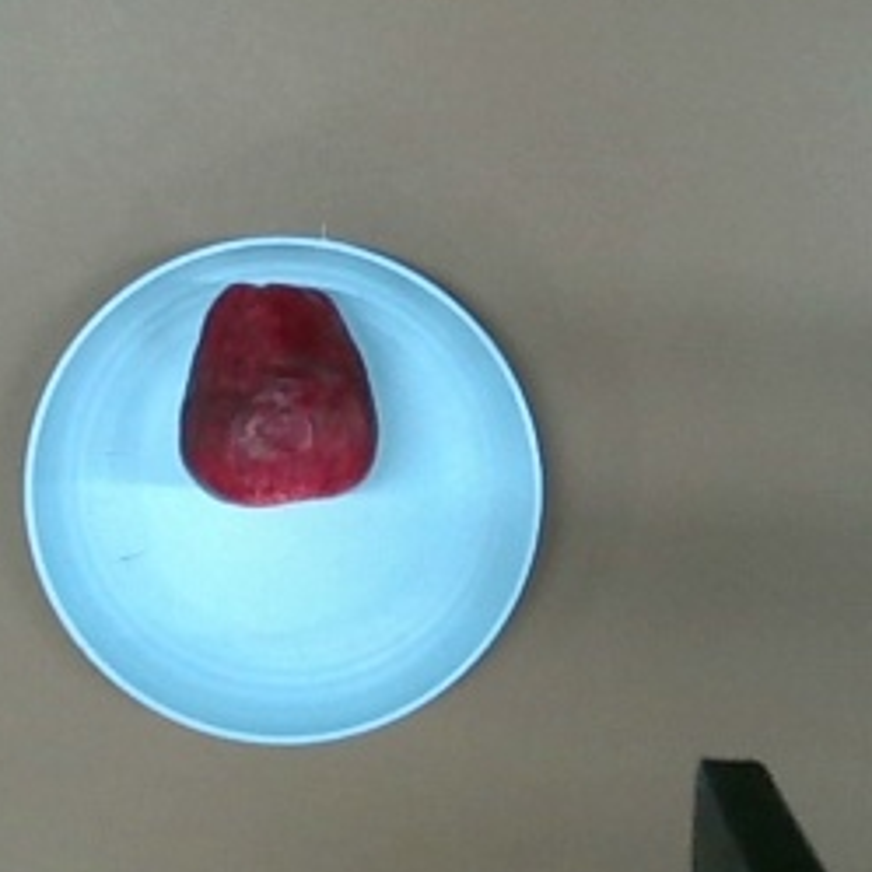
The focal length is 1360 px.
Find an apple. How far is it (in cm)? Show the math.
Pixel: (281, 400)
Edges: (278, 285), (278, 506)
Size in the image = 506 - 285 = 221 px
Physical size ≈ 7.9 cm
Distance = focal length × physical size / size in the image = 1360 × 7.9 / 221 = 48.6 cm
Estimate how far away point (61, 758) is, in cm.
55.7
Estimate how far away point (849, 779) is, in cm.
56.6
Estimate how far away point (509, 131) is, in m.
0.534
